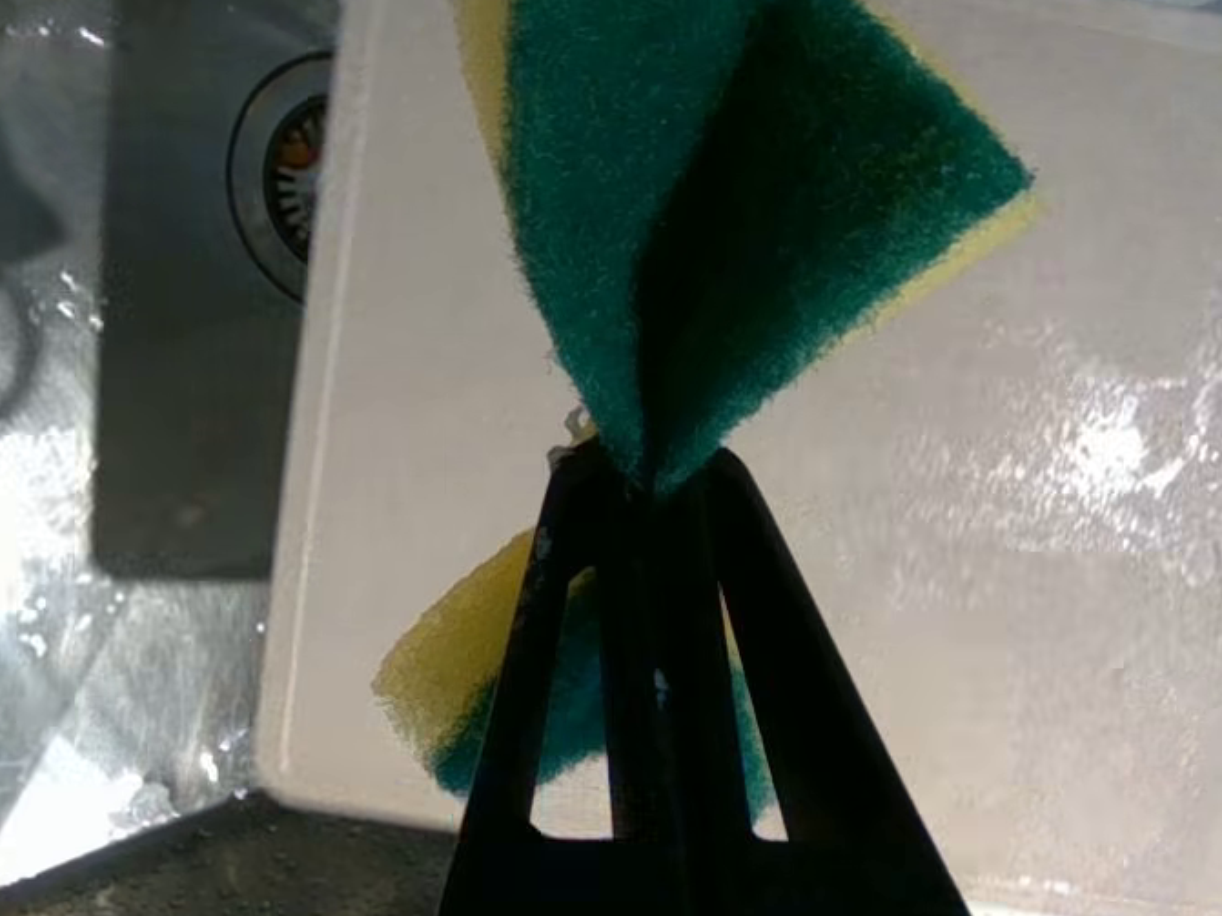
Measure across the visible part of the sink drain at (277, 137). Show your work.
Actual size ≈ 8.6 cm
Endpoints: (262, 271), (286, 66)
Apparent size = √((286 - 262)² + (271 - 66)²) = 206 px
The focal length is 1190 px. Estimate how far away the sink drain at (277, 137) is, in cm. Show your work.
Distance from the camera = focal length · actual size / apparent size = 1190 · 8.6 / 206 = 49.7 cm
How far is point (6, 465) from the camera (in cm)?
45.2
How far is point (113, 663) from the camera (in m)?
0.480
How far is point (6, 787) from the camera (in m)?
0.460
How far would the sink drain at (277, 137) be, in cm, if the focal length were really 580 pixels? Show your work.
Distance from the camera = focal length · actual size / apparent size = 580 · 8.6 / 206 = 24.2 cm
